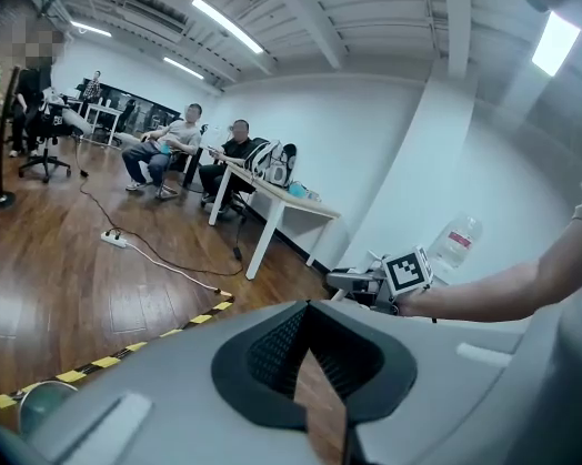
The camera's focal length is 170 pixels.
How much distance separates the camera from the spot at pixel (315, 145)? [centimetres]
Roughly 209.7 centimetres from the viewpoint.
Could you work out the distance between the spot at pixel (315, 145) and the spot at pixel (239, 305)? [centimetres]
It comes to 207.5 centimetres.
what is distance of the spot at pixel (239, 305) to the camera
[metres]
About 1.075 metres from the camera.
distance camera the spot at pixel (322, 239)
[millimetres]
Somewhere near 1992 millimetres.
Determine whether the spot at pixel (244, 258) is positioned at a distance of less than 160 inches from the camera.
yep
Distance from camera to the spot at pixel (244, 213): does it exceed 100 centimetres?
yep
